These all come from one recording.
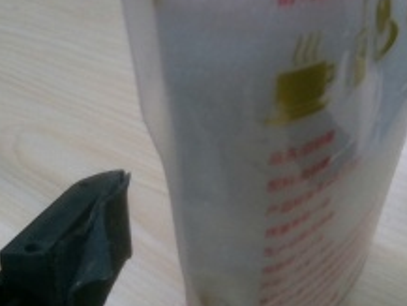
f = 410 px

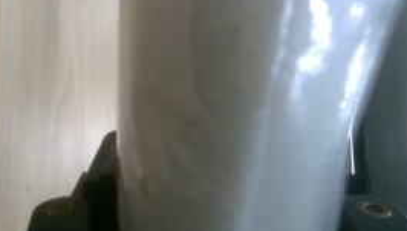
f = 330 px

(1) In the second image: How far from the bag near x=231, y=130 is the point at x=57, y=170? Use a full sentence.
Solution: Measured in 3D, the distance from the point at x=57, y=170 to the bag near x=231, y=130 is 7.8 inches.
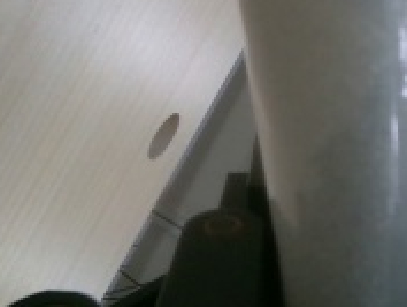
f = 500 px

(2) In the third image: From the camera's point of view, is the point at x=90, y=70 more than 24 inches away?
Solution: no
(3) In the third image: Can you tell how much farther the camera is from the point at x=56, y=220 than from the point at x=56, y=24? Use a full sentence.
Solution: The distance from the camera to the point at x=56, y=220 exceeds that to the point at x=56, y=24 by 5.0 inches.
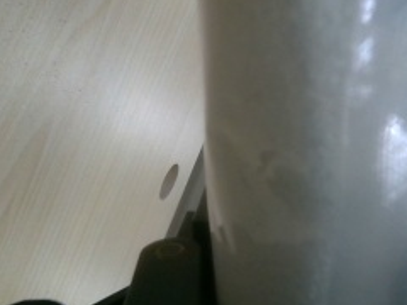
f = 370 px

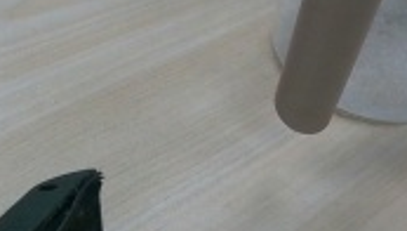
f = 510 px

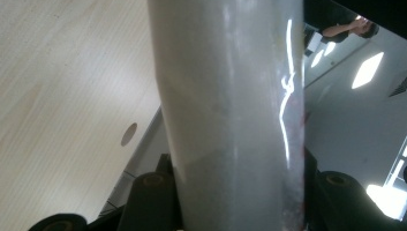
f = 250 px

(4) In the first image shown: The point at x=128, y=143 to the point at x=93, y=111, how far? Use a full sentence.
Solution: The Euclidean distance from the point at x=128, y=143 to the point at x=93, y=111 measures 1.8 inches.
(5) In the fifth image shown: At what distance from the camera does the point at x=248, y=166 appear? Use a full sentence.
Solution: The distance between the lens and the point at x=248, y=166 is 6.6 inches.
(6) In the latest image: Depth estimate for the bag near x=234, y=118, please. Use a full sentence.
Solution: The bag near x=234, y=118 has a depth from the camera of 2.4 inches.
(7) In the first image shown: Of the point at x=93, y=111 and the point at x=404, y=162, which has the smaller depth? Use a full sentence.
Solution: Of the two, the point at x=93, y=111 and the point at x=404, y=162, the one nearest the camera is the point at x=404, y=162.
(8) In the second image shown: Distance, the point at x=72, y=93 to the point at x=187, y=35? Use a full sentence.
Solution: Taking depth into account, the point at x=72, y=93 and the point at x=187, y=35 are 8.4 inches apart.
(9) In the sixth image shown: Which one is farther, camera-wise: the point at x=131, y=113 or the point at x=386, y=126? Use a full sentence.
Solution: From the camera's viewpoint, the farther of the point at x=131, y=113 and the point at x=386, y=126 is the point at x=386, y=126.
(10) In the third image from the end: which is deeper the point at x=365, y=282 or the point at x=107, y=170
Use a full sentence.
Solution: Of the point at x=365, y=282 and the point at x=107, y=170, the camera is farther from the point at x=107, y=170.
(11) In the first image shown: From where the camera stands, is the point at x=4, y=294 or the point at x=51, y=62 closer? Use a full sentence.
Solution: Of the two, the point at x=4, y=294 and the point at x=51, y=62, the one nearest the camera is the point at x=4, y=294.
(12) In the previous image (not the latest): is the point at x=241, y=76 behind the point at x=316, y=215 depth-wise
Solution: yes
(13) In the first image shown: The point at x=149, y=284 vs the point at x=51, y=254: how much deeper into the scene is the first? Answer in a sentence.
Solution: The distance from the camera to the point at x=149, y=284 minus the distance to the point at x=51, y=254 comes out to 4.2 inches.
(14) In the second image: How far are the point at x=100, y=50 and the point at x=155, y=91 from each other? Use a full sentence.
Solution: In the real scene, the point at x=100, y=50 and the point at x=155, y=91 are separated by 10.1 inches, point to point.
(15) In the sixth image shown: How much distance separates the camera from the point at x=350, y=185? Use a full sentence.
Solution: Looking through the camera, the point at x=350, y=185 is about 2.8 inches away.
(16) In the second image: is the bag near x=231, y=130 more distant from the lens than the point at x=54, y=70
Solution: no
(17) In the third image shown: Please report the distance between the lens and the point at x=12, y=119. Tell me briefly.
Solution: The point at x=12, y=119 sits 11.1 inches from the camera.
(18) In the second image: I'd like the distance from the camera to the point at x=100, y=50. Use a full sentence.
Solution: The point at x=100, y=50 lies at roughly 11.7 inches from the camera.
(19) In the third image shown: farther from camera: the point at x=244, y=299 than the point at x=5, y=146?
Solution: no
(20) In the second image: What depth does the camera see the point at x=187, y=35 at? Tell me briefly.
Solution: The point at x=187, y=35 is at a depth of 2.2 inches.
